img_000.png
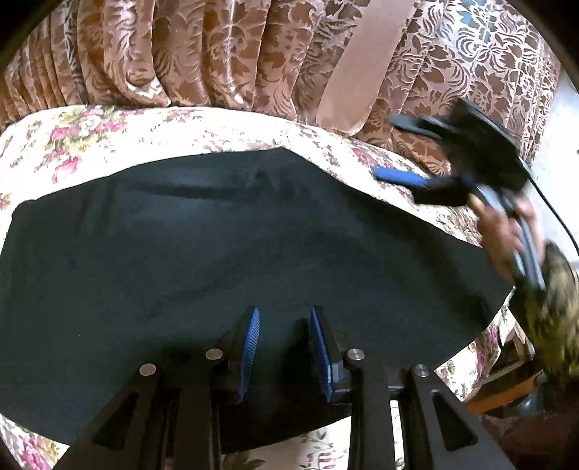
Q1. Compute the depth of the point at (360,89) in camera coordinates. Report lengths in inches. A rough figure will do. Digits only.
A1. 14

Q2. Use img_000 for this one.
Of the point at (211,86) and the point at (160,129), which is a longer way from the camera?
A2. point at (211,86)

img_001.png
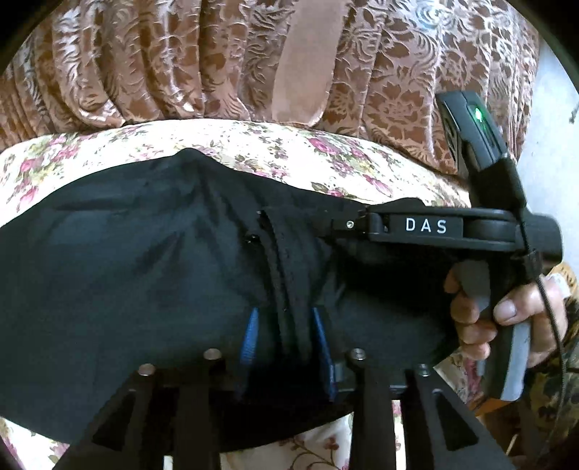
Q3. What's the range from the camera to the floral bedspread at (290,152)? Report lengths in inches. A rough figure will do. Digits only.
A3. 14

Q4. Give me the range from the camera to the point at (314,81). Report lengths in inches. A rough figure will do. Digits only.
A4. 14

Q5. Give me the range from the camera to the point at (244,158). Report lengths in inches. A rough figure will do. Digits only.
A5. 11

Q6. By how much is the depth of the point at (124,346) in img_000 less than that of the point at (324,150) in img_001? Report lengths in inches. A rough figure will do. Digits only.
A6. 11

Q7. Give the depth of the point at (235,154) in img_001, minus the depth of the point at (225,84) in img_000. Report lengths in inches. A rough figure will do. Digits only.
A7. -2

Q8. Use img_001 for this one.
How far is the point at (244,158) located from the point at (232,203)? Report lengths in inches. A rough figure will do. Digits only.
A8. 6

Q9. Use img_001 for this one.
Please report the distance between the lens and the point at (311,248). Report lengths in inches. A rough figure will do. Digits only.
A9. 6

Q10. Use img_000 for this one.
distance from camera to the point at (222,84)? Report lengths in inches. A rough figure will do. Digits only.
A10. 14

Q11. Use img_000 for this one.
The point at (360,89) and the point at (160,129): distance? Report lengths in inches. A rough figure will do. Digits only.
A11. 16

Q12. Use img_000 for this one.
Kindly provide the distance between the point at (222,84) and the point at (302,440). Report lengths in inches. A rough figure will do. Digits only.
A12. 21

